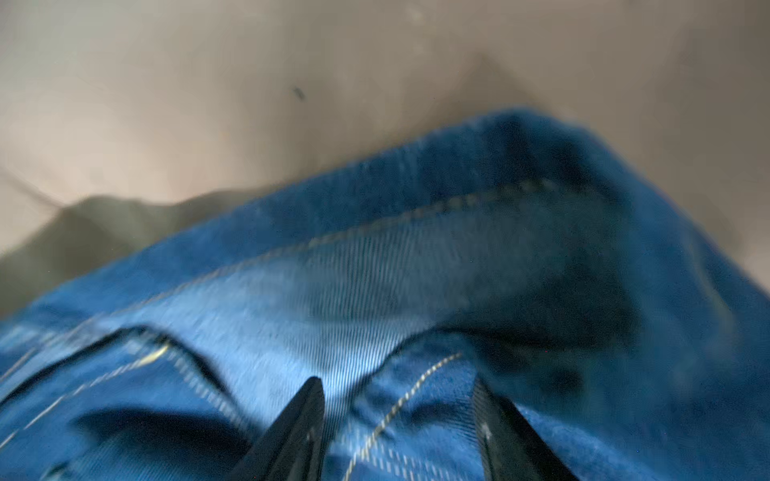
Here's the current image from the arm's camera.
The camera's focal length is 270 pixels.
To point right at the tan cloth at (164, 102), the image-frame shift for the gripper is up.
For a straight-on approach to the denim at (298, 276), shift the end effector 37mm to the left and 26mm up.
Compared with the fingertips, the tan cloth sits off to the side by 89mm to the left.
The along-axis distance from the fingertips to the denim at (298, 276) works out to 30mm.
